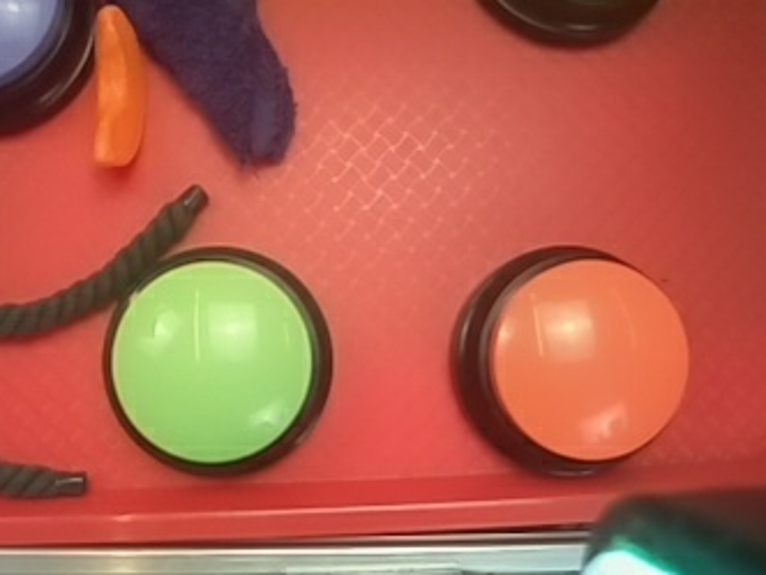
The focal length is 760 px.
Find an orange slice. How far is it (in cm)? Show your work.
Location: (121, 93)
Opposite edges: (119, 170), (122, 10)
Span in pixels = √((122 − 119)² + (170 − 10)²) = 160 px
Physical span ≈ 6.1 cm
Depth = focal length × physical span ÷ span in pixels = 760 × 6.1 ÷ 160 = 29.0 cm
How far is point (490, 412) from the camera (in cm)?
27.7
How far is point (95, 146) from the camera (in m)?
0.284
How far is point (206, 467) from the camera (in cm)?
26.9
